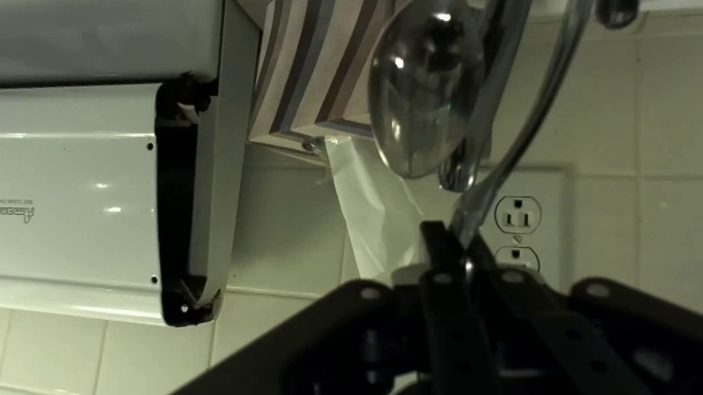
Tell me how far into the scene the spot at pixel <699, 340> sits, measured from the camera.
Estimated at 10.1 centimetres.
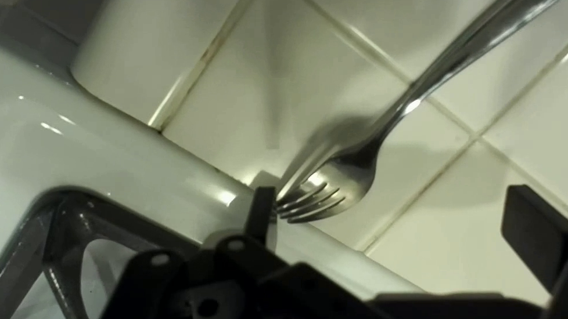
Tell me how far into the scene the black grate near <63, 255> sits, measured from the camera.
Estimated at 19.3 centimetres.
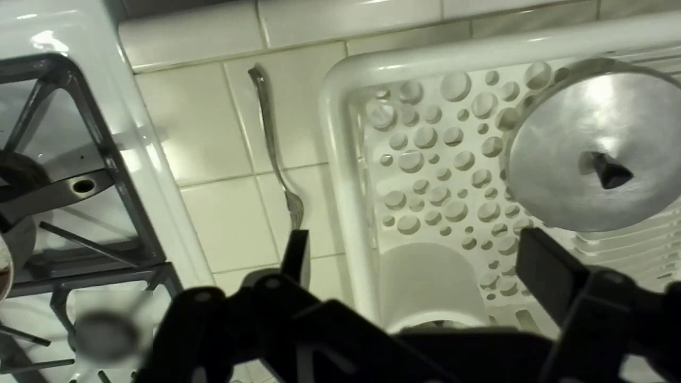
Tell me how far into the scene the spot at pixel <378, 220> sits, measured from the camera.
Estimated at 41.5 centimetres.
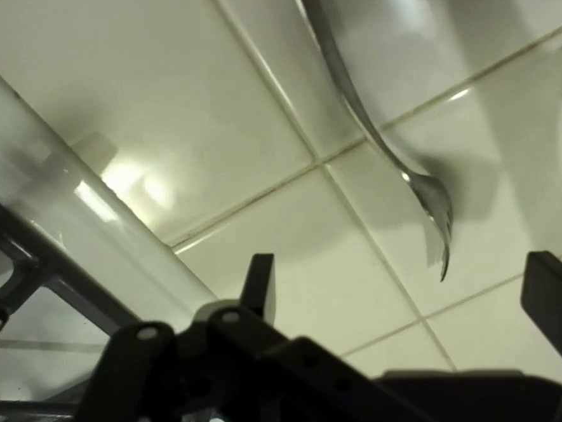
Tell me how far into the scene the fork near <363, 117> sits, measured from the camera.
Estimated at 18.6 centimetres.
